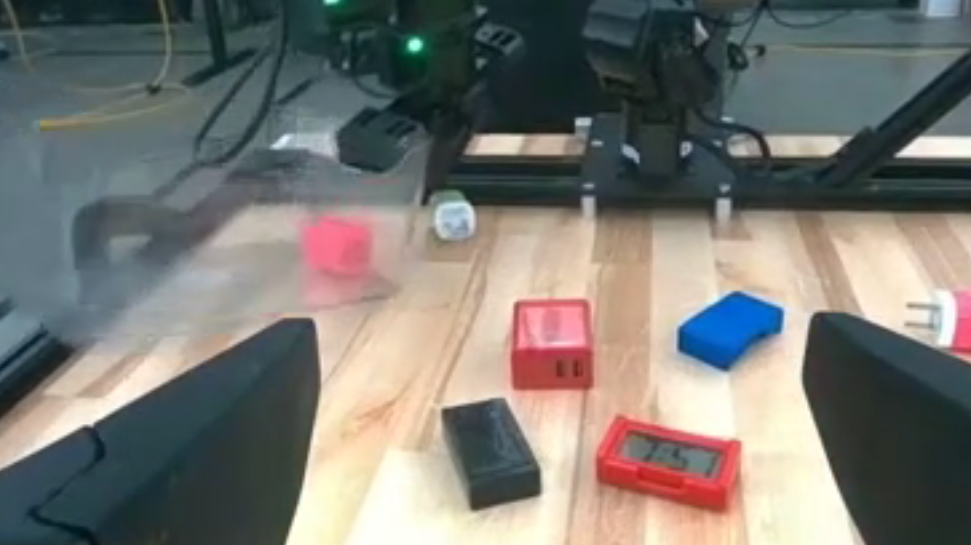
distance from the digital display at pixel 683,458 to the blue block at pixel 723,329?
(A) 5 in
(B) 9 in
(C) 3 in
(D) 15 in
(A) 5 in
Would the red block at pixel 552,319 make it through a 3 in-wide passage?
(A) No
(B) Yes
(B) Yes
